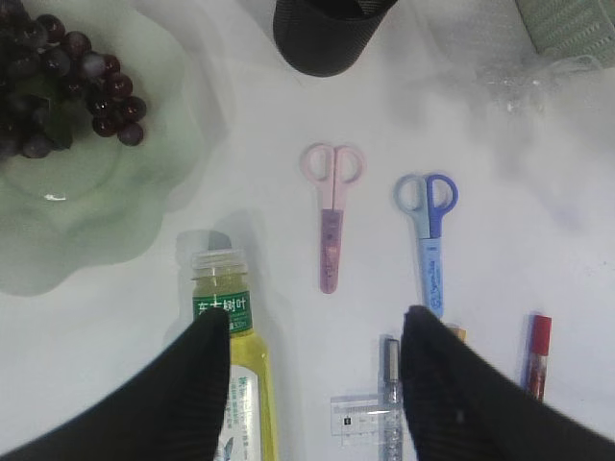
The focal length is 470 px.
### Is the scissors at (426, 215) closer to the image's right edge than to its left edge? Format: JSON
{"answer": "yes"}

### Listing them left to right as the camera sees them, which should I name first, the bottle at (248, 437) or the scissors? Format: JSON
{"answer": "the bottle"}

